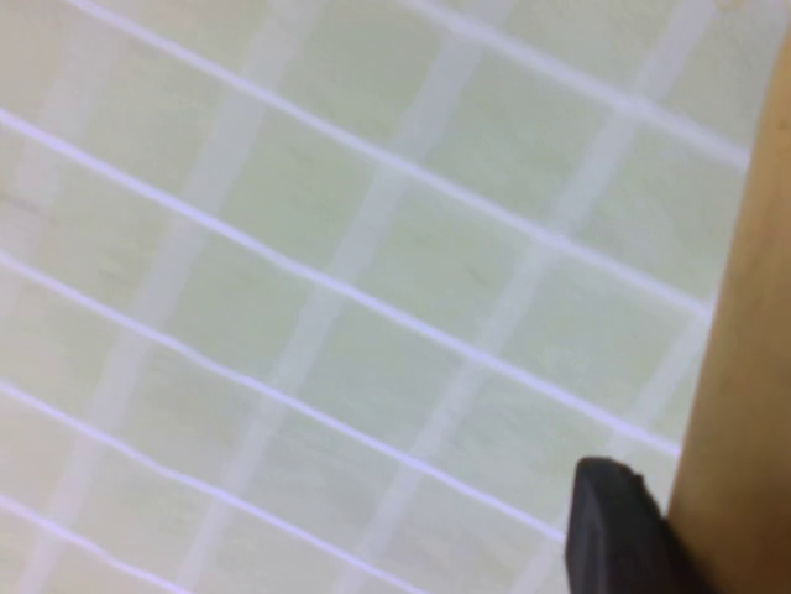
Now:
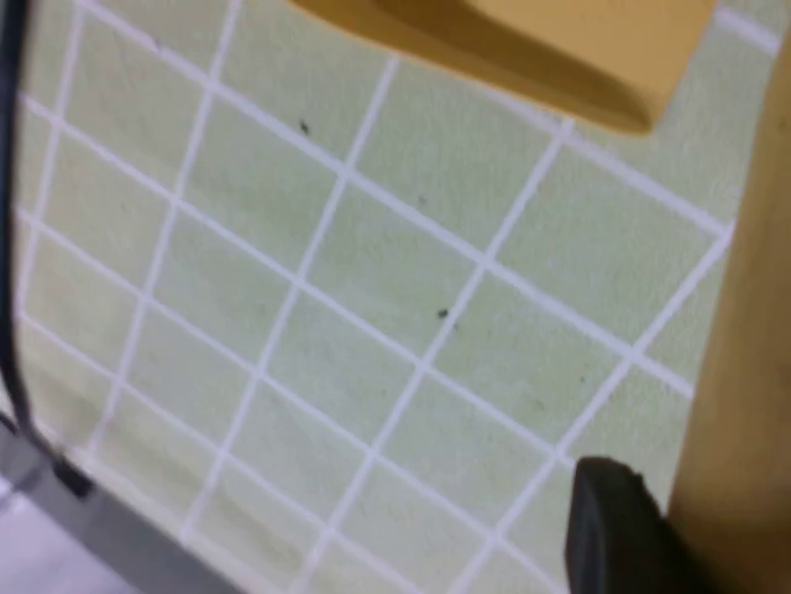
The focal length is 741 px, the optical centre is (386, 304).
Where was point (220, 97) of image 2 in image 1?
out of view
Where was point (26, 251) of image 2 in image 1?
out of view
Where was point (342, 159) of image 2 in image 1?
out of view
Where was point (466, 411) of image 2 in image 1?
[48, 301]
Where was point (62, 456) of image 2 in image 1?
out of view
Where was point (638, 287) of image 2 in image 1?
[175, 138]
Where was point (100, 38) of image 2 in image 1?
out of view
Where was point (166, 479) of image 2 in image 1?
out of view
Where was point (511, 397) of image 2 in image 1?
[87, 277]
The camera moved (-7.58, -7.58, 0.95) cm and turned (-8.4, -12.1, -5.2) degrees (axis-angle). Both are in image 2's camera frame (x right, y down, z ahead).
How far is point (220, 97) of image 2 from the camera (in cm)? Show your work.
In image 1: out of view, so can't triangulate
Depth ≈ 22.1 cm
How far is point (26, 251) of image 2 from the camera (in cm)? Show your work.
In image 1: out of view, so can't triangulate
Depth ≈ 27.2 cm
